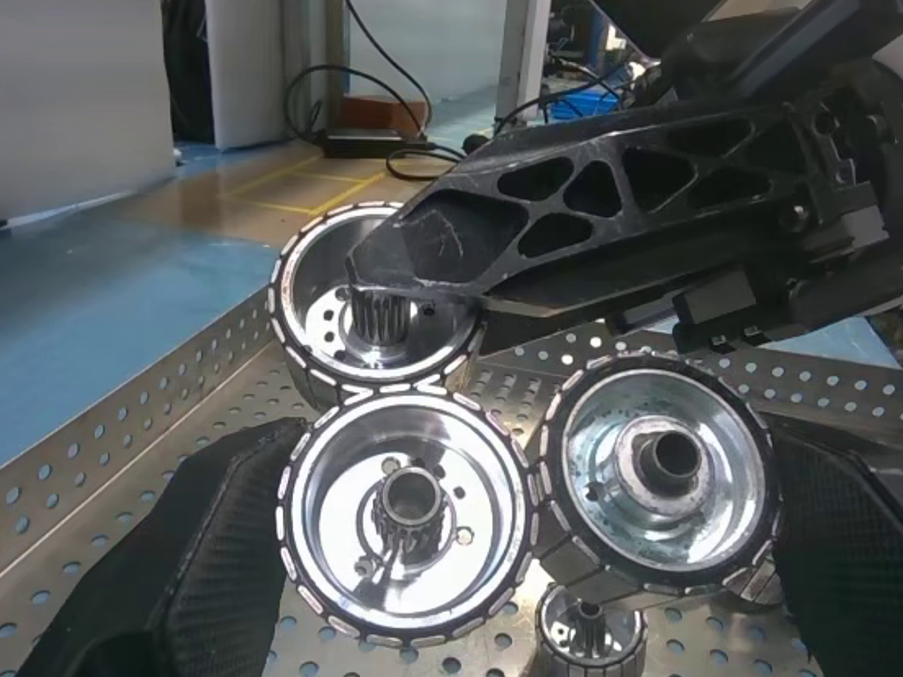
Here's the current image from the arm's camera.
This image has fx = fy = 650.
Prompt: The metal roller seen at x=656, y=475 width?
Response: 32 mm

